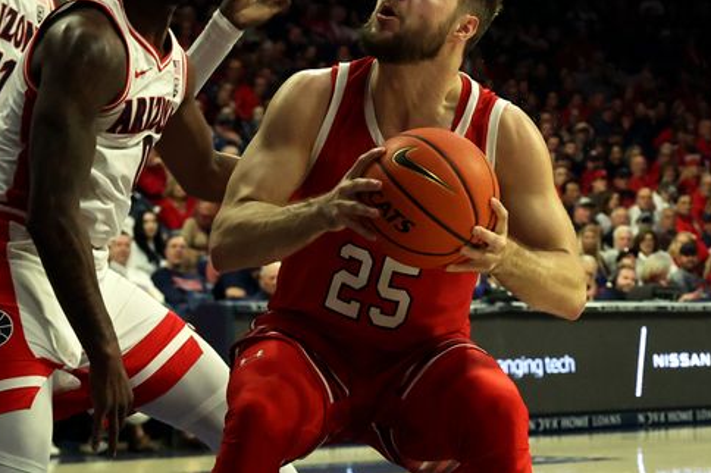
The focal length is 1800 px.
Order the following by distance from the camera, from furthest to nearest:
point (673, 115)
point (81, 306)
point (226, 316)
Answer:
1. point (673, 115)
2. point (226, 316)
3. point (81, 306)

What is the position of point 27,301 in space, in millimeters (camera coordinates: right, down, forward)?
(-763, 152, 4163)

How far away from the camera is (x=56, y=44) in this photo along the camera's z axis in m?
4.17

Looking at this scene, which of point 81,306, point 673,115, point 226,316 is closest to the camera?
point 81,306

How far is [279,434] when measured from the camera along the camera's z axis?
13.4 feet

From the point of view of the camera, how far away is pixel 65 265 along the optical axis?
3.99 metres

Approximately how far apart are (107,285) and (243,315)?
742 cm

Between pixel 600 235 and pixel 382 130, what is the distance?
1153cm

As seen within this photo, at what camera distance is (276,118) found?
14.8ft

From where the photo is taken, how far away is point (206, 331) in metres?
11.8

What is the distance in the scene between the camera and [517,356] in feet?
44.4

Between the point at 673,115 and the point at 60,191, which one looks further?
the point at 673,115

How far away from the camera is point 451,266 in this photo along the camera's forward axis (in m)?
4.12

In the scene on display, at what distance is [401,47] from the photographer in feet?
14.9

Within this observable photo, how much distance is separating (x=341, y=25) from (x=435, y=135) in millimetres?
17114

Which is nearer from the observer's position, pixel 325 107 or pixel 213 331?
pixel 325 107

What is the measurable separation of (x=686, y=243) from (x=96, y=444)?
13.3m

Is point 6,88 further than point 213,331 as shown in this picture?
No

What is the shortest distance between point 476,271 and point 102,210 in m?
0.93

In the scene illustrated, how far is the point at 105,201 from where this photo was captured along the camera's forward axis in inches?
172

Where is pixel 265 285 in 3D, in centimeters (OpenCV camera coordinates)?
(-63, 34, 1255)

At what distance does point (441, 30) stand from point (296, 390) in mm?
1029

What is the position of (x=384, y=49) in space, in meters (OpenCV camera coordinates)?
(0.07, -0.47, 4.52)
